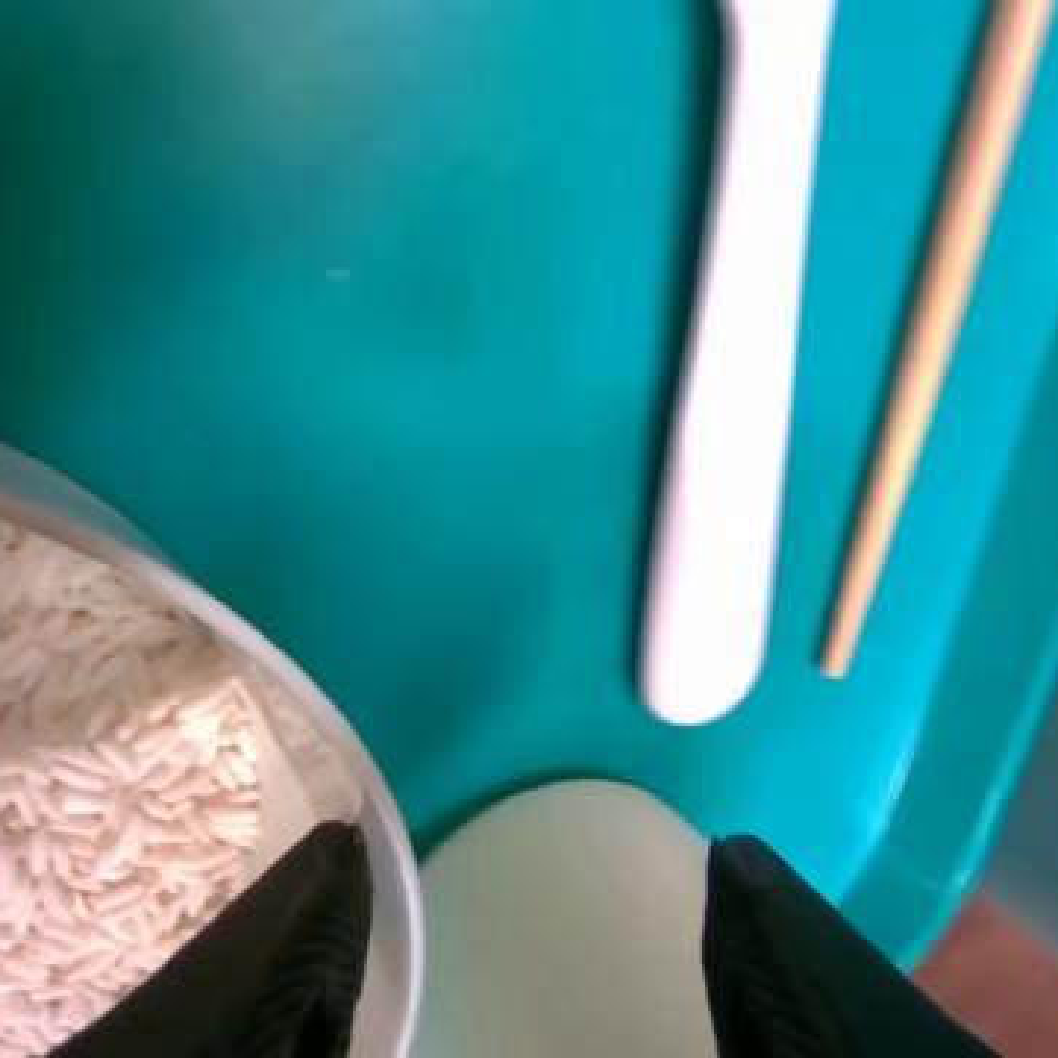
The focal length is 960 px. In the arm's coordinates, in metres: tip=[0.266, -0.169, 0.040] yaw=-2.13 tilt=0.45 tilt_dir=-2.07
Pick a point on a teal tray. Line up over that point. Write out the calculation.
Teal tray: pixel (248, 245)
Where the gripper would land: (389, 645)
Error right in the picture: about -0.013 m
Error up in the picture: about 0.055 m
Picture right, in the arm's axes = (cos(yaw), sin(yaw)) = (cos(-2.13), sin(-2.13)) = (-0.531, -0.848)
Picture up, in the arm's axes = (-sin(yaw), cos(yaw)) = (0.848, -0.531)
Move = error right * picture right + error up * picture up = -0.013 * (-0.531, -0.848) + 0.055 * (0.848, -0.531) = (0.054, -0.018) m
Goal = tip + move = (0.266, -0.169) + (0.054, -0.018) = (0.320, -0.187) m
Distance to move = sqrt(0.054^2 + (-0.018)^2) = 0.057 m
Lined up before moving (within 0.02 m)? 0.057 >= 0.02, so no
